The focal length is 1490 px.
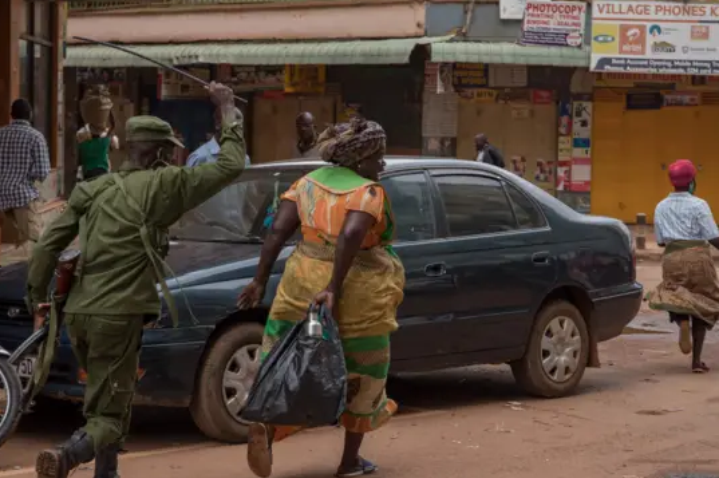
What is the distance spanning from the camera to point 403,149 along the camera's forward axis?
27.3 meters

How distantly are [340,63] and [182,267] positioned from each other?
691 inches

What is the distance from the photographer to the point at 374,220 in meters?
6.66

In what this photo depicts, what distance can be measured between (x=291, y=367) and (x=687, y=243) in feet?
18.3

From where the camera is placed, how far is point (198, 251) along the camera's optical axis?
8.42 meters

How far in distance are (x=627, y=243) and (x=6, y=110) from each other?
842 cm

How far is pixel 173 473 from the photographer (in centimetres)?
732

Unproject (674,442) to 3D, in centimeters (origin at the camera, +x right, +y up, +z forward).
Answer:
(176, -114, 835)

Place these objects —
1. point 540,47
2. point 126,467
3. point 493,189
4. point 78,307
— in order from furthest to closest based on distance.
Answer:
point 540,47 → point 493,189 → point 126,467 → point 78,307

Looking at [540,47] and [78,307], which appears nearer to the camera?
[78,307]

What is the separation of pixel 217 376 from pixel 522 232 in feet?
8.43

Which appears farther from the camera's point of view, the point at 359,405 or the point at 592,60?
the point at 592,60

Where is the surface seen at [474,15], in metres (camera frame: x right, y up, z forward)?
(2.00, 3.89, 25.97)

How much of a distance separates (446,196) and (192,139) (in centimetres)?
2076

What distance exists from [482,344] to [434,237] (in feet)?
2.45

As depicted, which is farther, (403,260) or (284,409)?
(403,260)

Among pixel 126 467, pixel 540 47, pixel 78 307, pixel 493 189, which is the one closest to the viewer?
pixel 78 307

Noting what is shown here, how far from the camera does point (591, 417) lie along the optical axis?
361 inches

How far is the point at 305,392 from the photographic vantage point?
6472mm

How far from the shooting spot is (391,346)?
340 inches

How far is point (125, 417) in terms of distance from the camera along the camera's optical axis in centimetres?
628

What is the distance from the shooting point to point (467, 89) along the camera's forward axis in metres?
27.5

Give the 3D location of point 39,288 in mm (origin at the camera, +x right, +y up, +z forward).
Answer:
(-1348, -209, 6262)
